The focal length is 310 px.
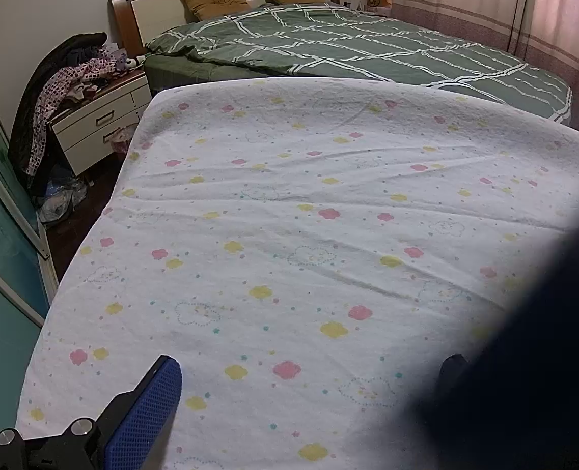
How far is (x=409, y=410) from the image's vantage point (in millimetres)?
94

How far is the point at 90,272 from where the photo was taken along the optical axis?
148 millimetres

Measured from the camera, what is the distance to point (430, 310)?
12.2 cm

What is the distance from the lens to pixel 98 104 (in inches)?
51.22

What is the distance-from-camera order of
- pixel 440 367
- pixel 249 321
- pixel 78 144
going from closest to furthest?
pixel 440 367
pixel 249 321
pixel 78 144

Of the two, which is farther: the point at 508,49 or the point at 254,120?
the point at 508,49

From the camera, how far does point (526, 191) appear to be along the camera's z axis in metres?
0.176

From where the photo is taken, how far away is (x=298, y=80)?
0.784 ft

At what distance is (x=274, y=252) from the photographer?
0.148 metres

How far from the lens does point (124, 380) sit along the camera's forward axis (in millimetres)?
107

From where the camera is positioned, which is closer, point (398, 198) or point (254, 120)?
point (398, 198)

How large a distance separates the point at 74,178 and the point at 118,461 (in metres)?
1.839

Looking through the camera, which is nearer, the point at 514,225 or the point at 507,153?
the point at 514,225

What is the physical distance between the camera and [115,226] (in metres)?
0.170

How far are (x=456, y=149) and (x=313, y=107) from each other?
0.369 feet

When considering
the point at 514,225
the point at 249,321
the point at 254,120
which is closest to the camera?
the point at 249,321

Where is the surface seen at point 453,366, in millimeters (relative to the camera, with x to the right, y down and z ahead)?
(59, 46, 94)

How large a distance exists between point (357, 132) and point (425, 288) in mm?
131

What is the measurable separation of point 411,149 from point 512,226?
0.283 ft

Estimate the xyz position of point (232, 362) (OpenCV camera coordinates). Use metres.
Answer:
(-0.022, 0.048, 0.112)

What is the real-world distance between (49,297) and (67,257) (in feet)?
0.962

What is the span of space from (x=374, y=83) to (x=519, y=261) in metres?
0.177

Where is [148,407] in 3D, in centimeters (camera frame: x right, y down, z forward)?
(-4.6, 5.3, 8.1)
